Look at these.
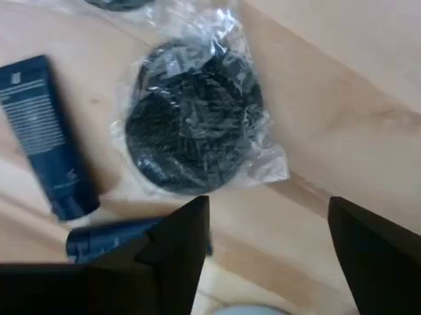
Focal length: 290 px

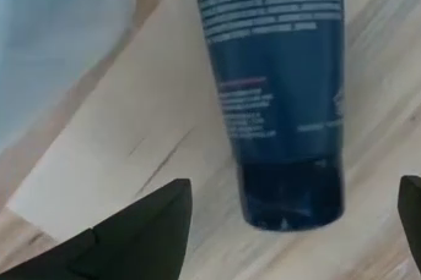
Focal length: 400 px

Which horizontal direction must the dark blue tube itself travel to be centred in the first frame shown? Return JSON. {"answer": "right"}
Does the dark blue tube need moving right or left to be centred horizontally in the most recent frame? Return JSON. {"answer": "left"}
